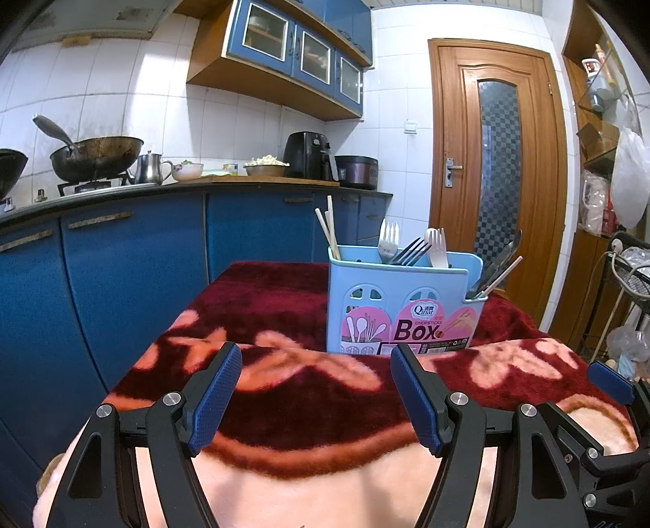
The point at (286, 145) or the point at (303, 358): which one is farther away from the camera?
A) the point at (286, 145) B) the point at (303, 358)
A)
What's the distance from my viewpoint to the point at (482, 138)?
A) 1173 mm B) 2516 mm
A)
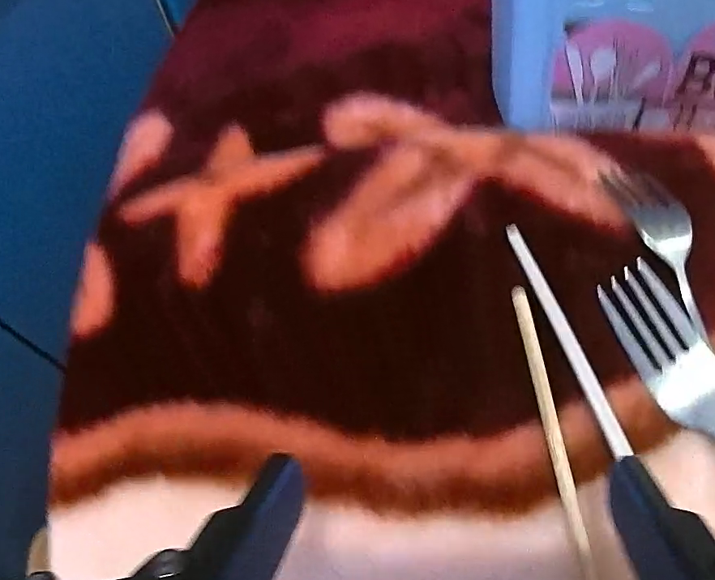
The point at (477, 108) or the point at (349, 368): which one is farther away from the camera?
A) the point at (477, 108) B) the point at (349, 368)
A)
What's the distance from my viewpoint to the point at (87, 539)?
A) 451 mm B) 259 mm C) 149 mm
C)
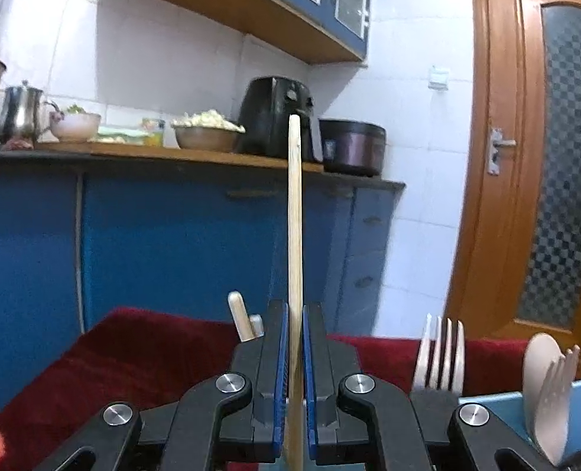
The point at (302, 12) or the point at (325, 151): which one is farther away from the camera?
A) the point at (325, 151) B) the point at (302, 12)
A)
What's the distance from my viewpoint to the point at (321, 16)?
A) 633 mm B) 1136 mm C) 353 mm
B)
